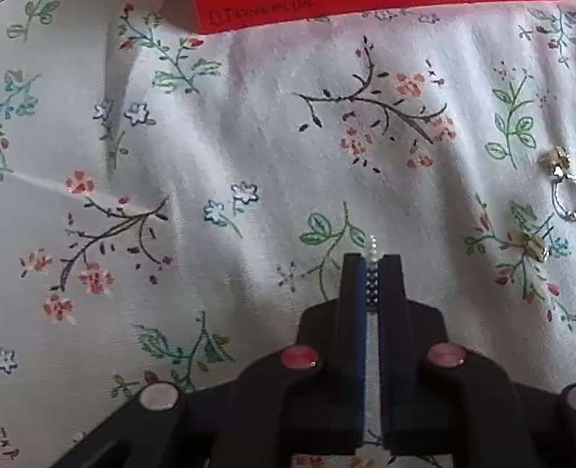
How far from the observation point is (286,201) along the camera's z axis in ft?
0.489

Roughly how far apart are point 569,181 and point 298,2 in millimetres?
127

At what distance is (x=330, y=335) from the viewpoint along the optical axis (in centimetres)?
9.3

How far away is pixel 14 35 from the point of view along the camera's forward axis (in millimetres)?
163

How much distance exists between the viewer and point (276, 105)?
0.508 feet

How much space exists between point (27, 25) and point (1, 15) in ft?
0.079

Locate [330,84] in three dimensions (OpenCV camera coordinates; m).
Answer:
(0.015, -0.054, 0.156)

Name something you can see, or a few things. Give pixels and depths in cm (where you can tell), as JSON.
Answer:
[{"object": "ring", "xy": [568, 201]}, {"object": "floral bedspread", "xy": [24, 135], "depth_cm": 15.3}]

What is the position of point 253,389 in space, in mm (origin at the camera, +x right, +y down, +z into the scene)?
(-7, 28, 78)

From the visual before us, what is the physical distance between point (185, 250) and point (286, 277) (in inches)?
1.30

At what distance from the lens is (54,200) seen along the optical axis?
146 millimetres

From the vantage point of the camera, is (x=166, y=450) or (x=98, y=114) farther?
(x=98, y=114)

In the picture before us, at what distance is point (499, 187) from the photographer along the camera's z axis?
147 mm

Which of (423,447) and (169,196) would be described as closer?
(423,447)

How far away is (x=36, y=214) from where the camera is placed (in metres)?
0.145

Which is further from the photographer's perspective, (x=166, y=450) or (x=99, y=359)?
(x=99, y=359)

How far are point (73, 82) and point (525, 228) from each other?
0.179 m

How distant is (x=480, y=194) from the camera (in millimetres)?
146
